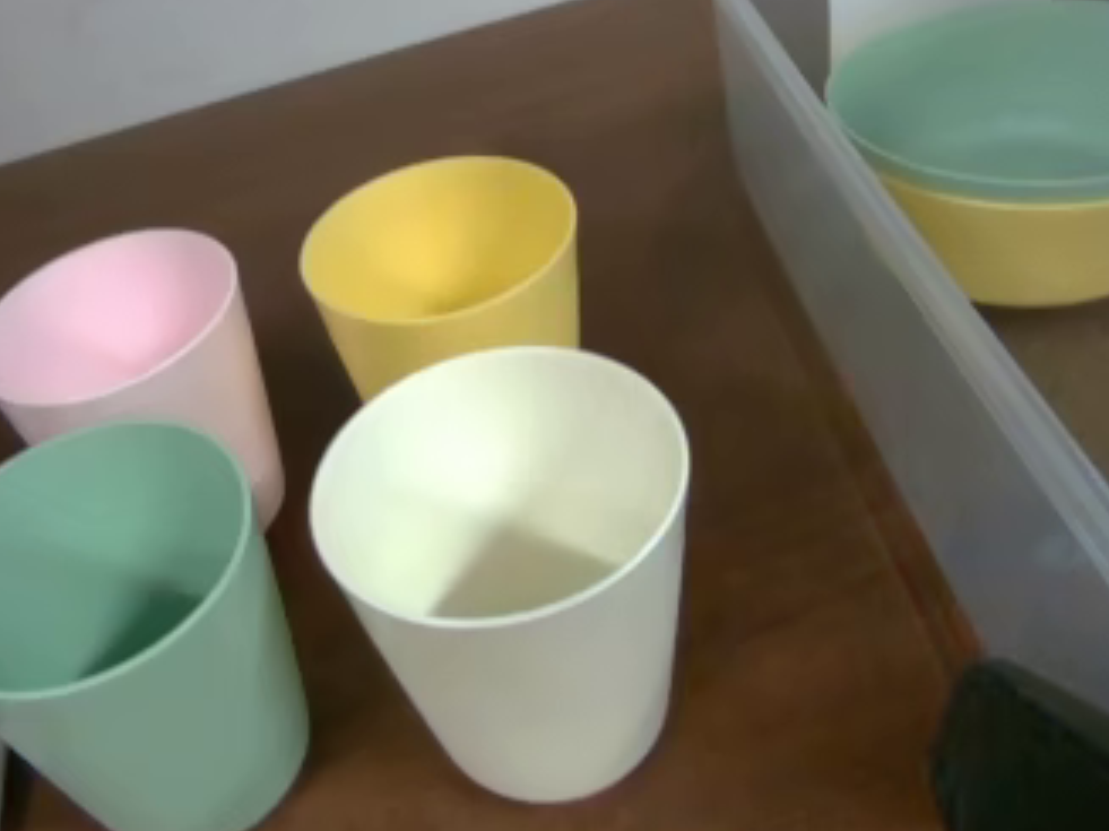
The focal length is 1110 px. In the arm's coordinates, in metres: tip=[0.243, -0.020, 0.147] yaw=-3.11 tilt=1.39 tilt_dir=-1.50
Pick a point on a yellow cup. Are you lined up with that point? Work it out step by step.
Yellow cup: pixel (439, 252)
Spot straight below the gripper: below the image
Gap right in the image: about -0.017 m
Gap up in the image: about 0.229 m
Image right, in the arm's axes = (cos(yaw), sin(yaw)) = (cos(-3.11), sin(-3.11)) = (-1.000, -0.032)
Image up, in the arm's axes = (-sin(yaw), cos(yaw)) = (0.032, -1.000)
Move = gap right * image right + gap up * image up = -0.017 * (-1.000, -0.032) + 0.229 * (0.032, -1.000) = (0.024, -0.228) m
Goal = tip + move = (0.243, -0.020) + (0.024, -0.228) = (0.267, -0.248) m
Length of the move = sqrt(0.024^2 + (-0.228)^2) = 0.229 m
Lined up (within 0.02 m)? 0.229 >= 0.02, so no
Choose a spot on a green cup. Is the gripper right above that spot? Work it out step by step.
Green cup: pixel (100, 635)
Spot straight below the gripper: below the image
Gap right in the image: about -0.116 m
Gap up in the image: about 0.129 m
Image right, in the arm's axes = (cos(yaw), sin(yaw)) = (cos(-3.11), sin(-3.11)) = (-1.000, -0.032)
Image up, in the arm's axes = (-sin(yaw), cos(yaw)) = (0.032, -1.000)
Move = gap right * image right + gap up * image up = -0.116 * (-1.000, -0.032) + 0.129 * (0.032, -1.000) = (0.120, -0.125) m
Goal = tip + move = (0.243, -0.020) + (0.120, -0.125) = (0.363, -0.145) m
Length of the move = sqrt(0.120^2 + (-0.125)^2) = 0.173 m
Lined up (within 0.02 m)? 0.173 >= 0.02, so no
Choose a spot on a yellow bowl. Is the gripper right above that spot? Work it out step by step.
Yellow bowl: pixel (1025, 252)
Spot straight below the gripper: below the image
Gap right in the image: about 0.156 m
Gap up in the image: about 0.222 m
Image right, in the arm's axes = (cos(yaw), sin(yaw)) = (cos(-3.11), sin(-3.11)) = (-1.000, -0.032)
Image up, in the arm's axes = (-sin(yaw), cos(yaw)) = (0.032, -1.000)
Move = gap right * image right + gap up * image up = 0.156 * (-1.000, -0.032) + 0.222 * (0.032, -1.000) = (-0.149, -0.227) m
Goal = tip + move = (0.243, -0.020) + (-0.149, -0.227) = (0.094, -0.247) m
Length of the move = sqrt((-0.149)^2 + (-0.227)^2) = 0.272 m
Lined up (within 0.02 m)? 0.272 >= 0.02, so no
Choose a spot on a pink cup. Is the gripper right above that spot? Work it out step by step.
Pink cup: pixel (117, 337)
Spot straight below the gripper: below the image
Gap right in the image: about -0.119 m
Gap up in the image: about 0.216 m
Image right, in the arm's axes = (cos(yaw), sin(yaw)) = (cos(-3.11), sin(-3.11)) = (-1.000, -0.032)
Image up, in the arm's axes = (-sin(yaw), cos(yaw)) = (0.032, -1.000)
Move = gap right * image right + gap up * image up = -0.119 * (-1.000, -0.032) + 0.216 * (0.032, -1.000) = (0.126, -0.212) m
Goal = tip + move = (0.243, -0.020) + (0.126, -0.212) = (0.369, -0.232) m
Length of the move = sqrt(0.126^2 + (-0.212)^2) = 0.247 m
Lined up (within 0.02 m)? 0.247 >= 0.02, so no
